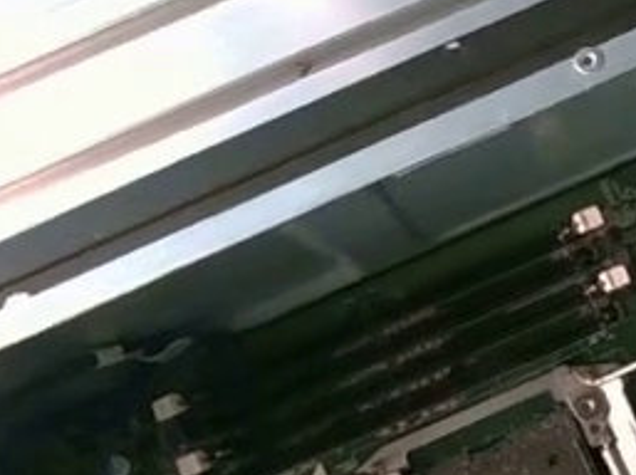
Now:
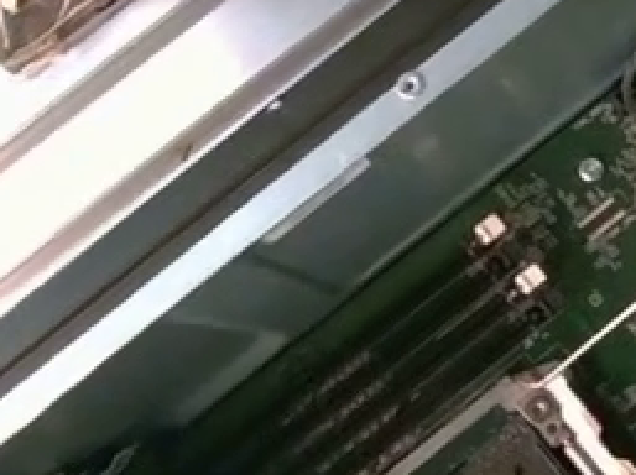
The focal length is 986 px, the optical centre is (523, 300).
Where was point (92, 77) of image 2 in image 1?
out of view
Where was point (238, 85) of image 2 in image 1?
[373, 18]
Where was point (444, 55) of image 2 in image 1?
[628, 40]
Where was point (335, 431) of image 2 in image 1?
[384, 375]
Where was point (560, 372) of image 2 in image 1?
[619, 375]
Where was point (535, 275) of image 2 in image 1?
[620, 276]
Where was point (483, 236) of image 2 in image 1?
[579, 225]
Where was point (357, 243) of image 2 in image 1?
[461, 200]
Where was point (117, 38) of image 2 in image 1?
out of view
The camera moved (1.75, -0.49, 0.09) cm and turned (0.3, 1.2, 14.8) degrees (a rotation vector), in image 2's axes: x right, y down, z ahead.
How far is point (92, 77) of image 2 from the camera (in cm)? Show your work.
Match in image 1: out of view, so can't triangulate
Depth ≈ 36.1 cm
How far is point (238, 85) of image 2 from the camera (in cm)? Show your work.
Match in image 1: (373, 18)
Lens distortion: small
Corrected for the turn = (373, 18) rotated by (-0.3, -1.2, -14.8) degrees = (286, 73)
Shift in x = 286 - 238 = 48 px
Pixels from centre = 286 - 523 = -237 px
Depth = (focal length * move right - pixels from centre * move ahead) / shift = (986 * 1.75 - (-237) * 0.09) / 48 = (1725.5 - (-21.33)) / 48 = 1746.83 / 48 = 36.4 cm
